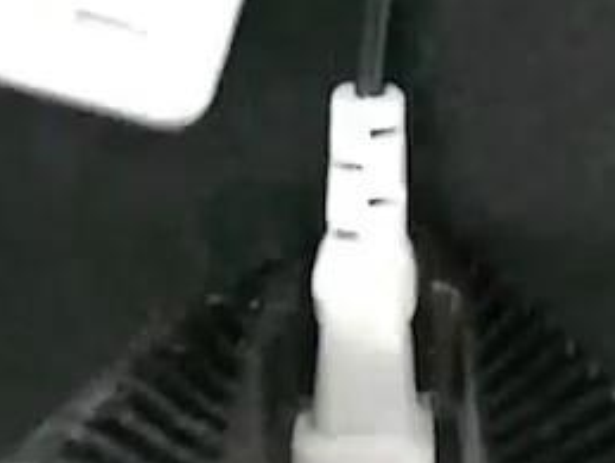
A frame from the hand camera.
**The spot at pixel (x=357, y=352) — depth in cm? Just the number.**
11.9

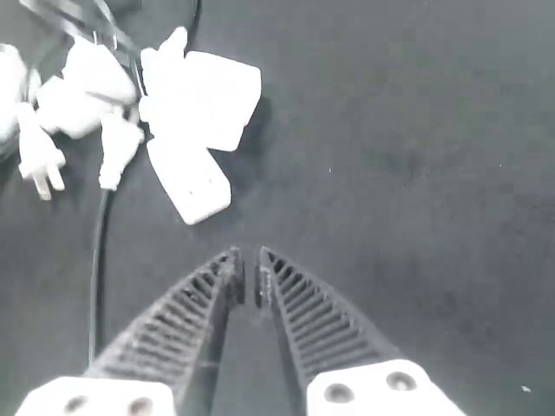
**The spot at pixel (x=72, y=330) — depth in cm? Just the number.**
20.1

